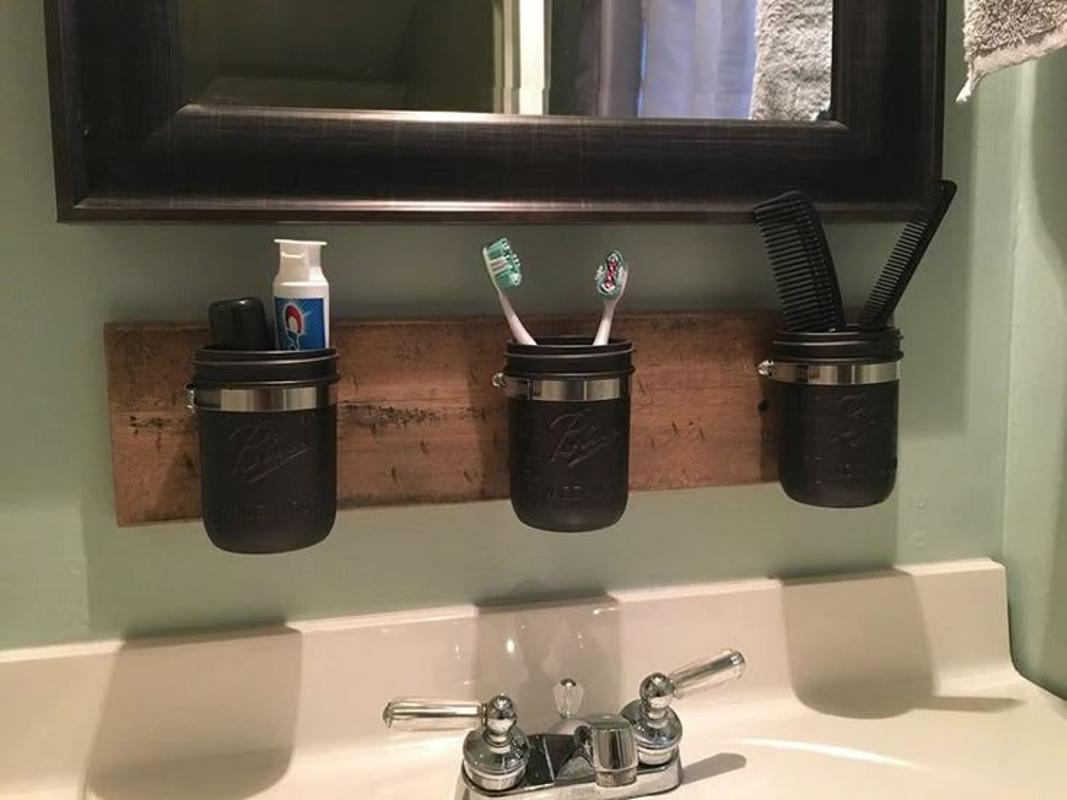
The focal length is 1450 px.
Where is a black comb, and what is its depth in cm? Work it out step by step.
Position in the image: (906, 255)
Opposite edges: (866, 329), (948, 181)
Apparent size = √((948 − 866)² + (329 − 181)²) = 169 px
True size ≈ 11.9 cm
Distance = focal length × true size / apparent size = 1450 × 11.9 / 169 = 102.1 cm
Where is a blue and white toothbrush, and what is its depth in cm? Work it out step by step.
Position in the image: (505, 283)
Opposite edges: (496, 241), (522, 344)
Apparent size = √((522 − 496)² + (344 − 241)²) = 106 px
True size ≈ 6.9 cm
Distance = focal length × true size / apparent size = 1450 × 6.9 / 106 = 94.4 cm
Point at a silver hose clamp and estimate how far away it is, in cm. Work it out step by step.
Position in the image: (261, 399)
Opposite edges: (186, 400), (337, 397)
Apparent size = √((337 − 186)² + (400 − 397)²) = 151 px
True size ≈ 9.3 cm
Distance = focal length × true size / apparent size = 1450 × 9.3 / 151 = 89.3 cm
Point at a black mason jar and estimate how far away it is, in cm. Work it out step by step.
Position in the image: (267, 447)
Opposite edges: (263, 351), (271, 551)
Apparent size = √((271 − 263)² + (551 − 351)²) = 200 px
True size ≈ 12.4 cm
Distance = focal length × true size / apparent size = 1450 × 12.4 / 200 = 89.9 cm
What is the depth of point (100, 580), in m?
0.972
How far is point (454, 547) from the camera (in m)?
1.027
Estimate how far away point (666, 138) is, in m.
1.009
